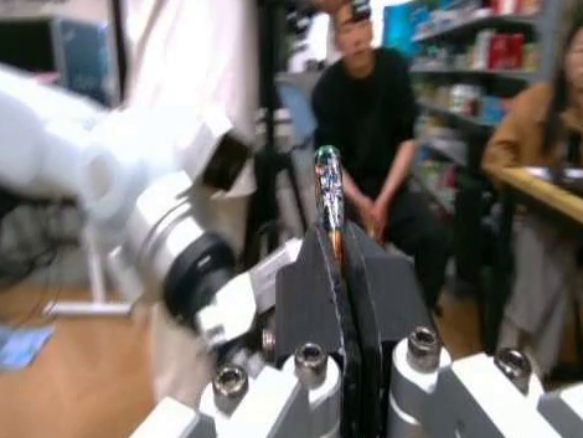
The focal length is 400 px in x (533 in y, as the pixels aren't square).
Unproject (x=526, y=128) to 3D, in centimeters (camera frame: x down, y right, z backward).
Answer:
(-27.1, 94.3, -162.0)

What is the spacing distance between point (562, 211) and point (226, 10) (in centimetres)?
112.1

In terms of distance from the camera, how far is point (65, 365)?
2.011 meters

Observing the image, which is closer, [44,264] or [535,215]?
[535,215]

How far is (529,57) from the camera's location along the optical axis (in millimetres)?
2182

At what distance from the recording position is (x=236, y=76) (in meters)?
0.837

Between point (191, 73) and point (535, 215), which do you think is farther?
point (535, 215)

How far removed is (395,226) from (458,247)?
318 millimetres

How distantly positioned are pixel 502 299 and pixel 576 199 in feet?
1.635

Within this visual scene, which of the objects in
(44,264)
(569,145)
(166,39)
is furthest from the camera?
(44,264)

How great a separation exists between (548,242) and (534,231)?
2.29 inches

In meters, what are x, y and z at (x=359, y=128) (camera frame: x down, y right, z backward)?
(-0.278, 0.277, -1.681)

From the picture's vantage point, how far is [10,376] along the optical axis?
6.347 ft

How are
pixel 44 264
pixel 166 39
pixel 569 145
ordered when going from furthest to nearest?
pixel 44 264, pixel 569 145, pixel 166 39

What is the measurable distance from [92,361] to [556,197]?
211.7 centimetres

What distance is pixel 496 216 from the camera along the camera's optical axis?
1.642 metres

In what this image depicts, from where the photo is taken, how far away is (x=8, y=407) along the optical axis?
1.762m

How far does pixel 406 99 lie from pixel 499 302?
2.417 ft

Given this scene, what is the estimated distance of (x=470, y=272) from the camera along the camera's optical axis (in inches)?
70.05

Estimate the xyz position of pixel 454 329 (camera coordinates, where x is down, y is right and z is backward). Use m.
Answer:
(0.449, 0.879, -2.143)

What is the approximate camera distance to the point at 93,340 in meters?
2.195

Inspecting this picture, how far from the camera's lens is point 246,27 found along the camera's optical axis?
843 mm

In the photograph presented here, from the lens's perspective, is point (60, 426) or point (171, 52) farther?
point (60, 426)
